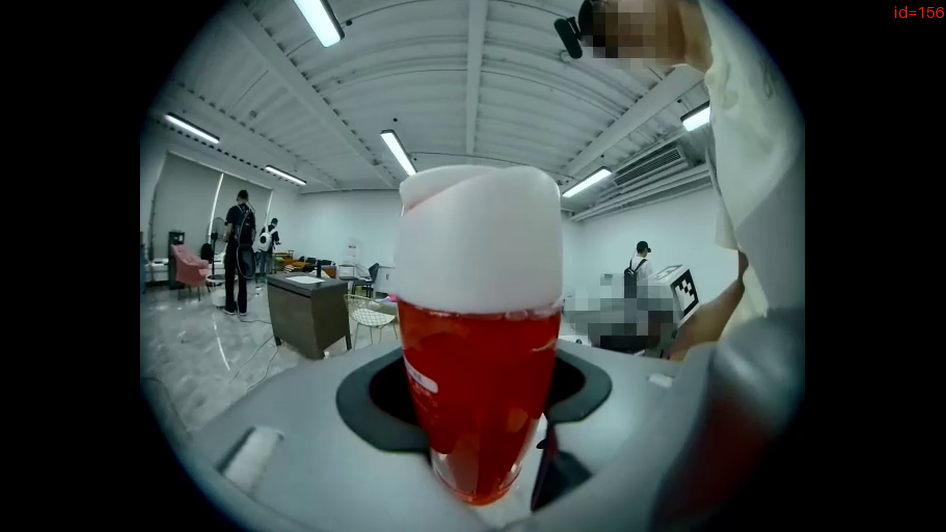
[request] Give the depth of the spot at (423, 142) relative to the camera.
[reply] 2.04 m
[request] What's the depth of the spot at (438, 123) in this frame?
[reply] 1.64 m
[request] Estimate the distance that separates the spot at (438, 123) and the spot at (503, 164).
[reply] 1.33 m
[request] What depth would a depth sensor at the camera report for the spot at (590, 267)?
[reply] 3.50 m
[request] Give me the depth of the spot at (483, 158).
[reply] 2.11 m
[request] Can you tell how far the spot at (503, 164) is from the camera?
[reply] 2.53 m
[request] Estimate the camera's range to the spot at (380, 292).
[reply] 3.11 m
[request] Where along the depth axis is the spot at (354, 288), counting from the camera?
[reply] 2.58 m
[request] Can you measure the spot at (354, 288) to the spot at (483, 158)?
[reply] 3.24 m
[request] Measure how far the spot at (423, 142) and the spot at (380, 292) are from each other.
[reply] 3.02 m
